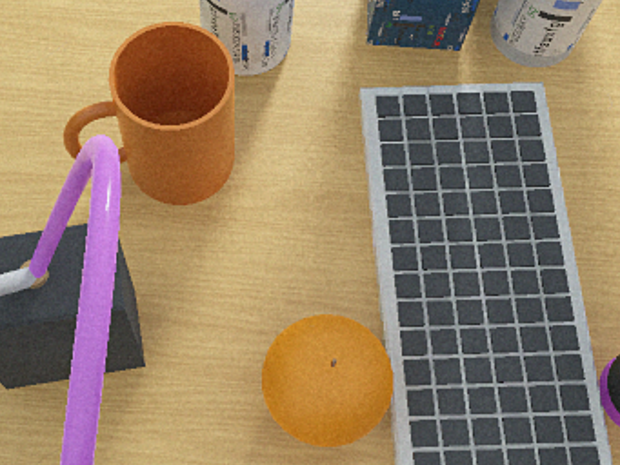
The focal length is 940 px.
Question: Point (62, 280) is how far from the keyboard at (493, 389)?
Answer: Roughly 10.9 inches

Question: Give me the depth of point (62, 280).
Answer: Roughly 19.1 inches

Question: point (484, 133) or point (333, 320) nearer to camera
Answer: Point (333, 320)

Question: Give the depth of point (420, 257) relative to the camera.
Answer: Roughly 24.7 inches

